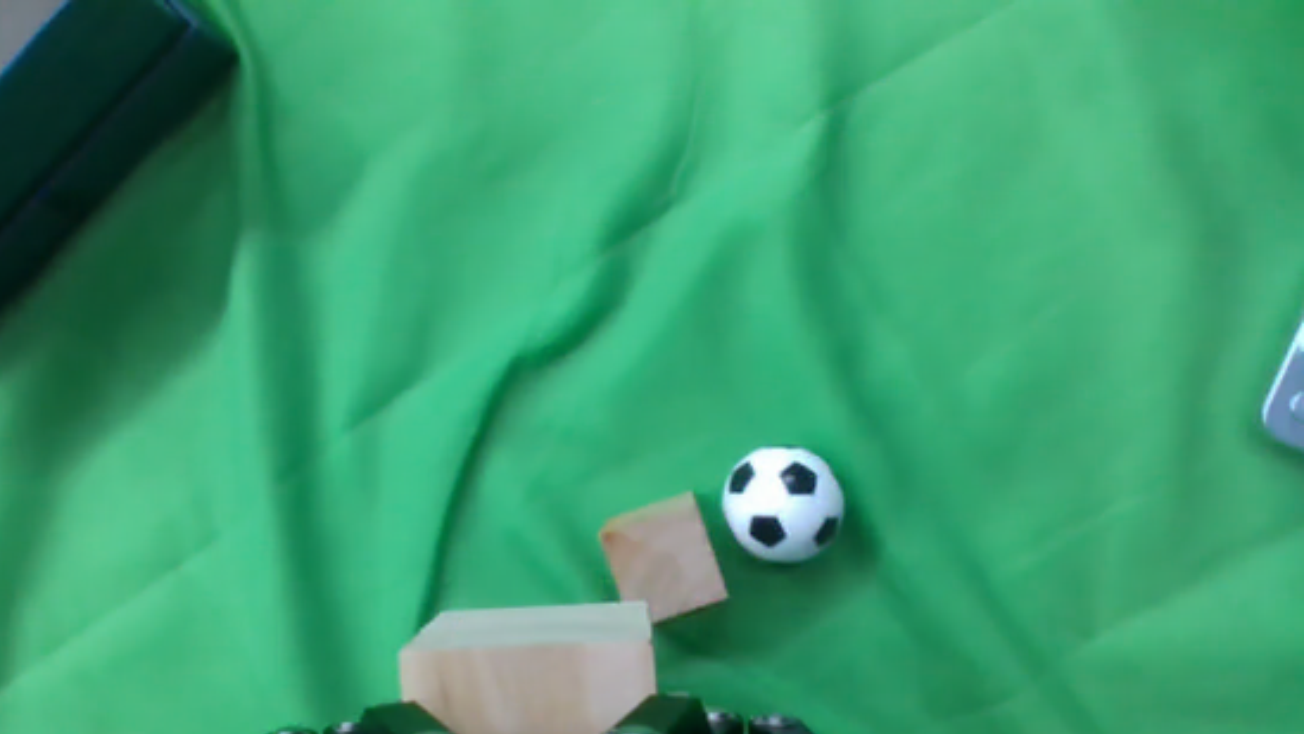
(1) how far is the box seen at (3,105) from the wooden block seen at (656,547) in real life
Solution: 0.226 meters
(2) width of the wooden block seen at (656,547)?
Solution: 0.030 meters
